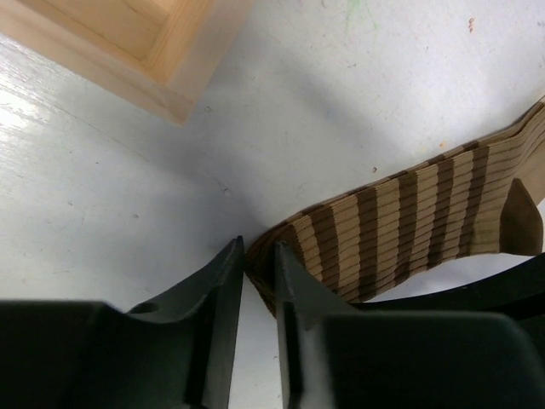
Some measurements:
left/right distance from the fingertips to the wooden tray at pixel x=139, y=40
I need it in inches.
left 1.3 in
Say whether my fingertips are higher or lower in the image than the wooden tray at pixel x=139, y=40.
lower
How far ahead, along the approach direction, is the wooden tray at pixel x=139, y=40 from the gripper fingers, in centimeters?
2.0 cm
